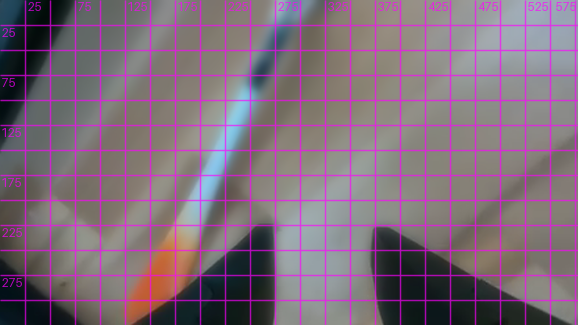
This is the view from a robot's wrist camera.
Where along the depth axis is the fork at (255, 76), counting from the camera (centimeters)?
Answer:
The depth is 12.1 centimetres.
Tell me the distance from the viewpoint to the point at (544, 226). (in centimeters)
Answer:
About 12.5 centimetres from the camera.
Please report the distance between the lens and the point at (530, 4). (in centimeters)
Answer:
Roughly 10.7 centimetres from the viewpoint.
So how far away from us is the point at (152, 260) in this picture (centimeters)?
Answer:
Looks like 16.1 centimetres.
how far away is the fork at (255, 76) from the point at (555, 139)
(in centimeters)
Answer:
They're about 8.5 centimetres apart.
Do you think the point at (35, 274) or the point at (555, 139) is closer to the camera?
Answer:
It's the point at (555, 139).
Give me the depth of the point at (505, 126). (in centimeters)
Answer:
About 11.8 centimetres from the camera.
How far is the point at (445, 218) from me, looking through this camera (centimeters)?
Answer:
The depth is 13.1 centimetres.
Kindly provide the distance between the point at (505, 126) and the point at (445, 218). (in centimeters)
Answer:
Approximately 3.3 centimetres.
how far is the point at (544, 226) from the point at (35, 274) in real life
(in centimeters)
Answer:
approx 19.4 centimetres
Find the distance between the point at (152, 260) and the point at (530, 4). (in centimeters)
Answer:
They're about 14.8 centimetres apart.
